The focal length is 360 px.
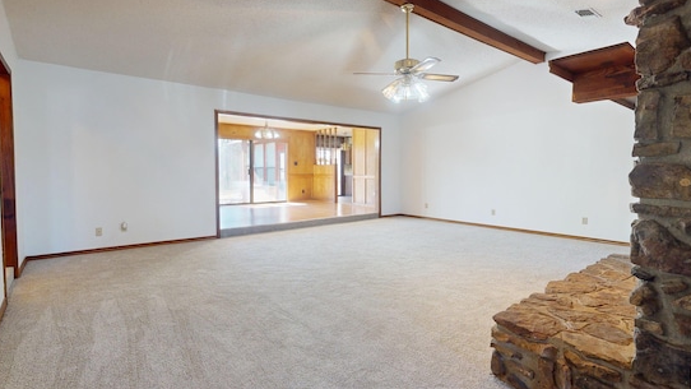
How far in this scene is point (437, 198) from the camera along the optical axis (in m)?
7.96

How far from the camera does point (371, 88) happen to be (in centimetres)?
675

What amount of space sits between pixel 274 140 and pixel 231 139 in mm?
1318

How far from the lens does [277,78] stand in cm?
576

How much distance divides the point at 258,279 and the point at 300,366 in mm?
1743

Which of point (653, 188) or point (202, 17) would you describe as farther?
point (202, 17)

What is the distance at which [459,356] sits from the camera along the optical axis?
2.30 meters

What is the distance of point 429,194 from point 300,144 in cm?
519

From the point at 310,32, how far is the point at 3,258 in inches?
153

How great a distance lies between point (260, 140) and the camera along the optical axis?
36.9 ft

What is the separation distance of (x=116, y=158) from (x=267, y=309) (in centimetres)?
357

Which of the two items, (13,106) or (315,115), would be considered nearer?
(13,106)

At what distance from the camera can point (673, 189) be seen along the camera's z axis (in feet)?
4.73

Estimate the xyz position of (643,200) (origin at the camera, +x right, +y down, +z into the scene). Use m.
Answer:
(1.21, 0.02, 1.54)

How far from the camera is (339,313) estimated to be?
2.92 m

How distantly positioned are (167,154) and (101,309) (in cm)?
301

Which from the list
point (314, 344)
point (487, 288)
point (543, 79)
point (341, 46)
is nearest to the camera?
point (314, 344)

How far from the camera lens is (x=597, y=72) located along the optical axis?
9.88 ft

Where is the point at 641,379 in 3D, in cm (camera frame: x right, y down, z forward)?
(120, 75, 155)

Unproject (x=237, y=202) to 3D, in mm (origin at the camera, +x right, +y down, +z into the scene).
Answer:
(-3381, 230, 11289)

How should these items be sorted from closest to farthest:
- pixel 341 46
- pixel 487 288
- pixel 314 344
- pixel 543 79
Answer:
pixel 314 344, pixel 487 288, pixel 341 46, pixel 543 79

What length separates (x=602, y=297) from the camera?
239 centimetres

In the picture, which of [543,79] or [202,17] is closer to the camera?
[202,17]
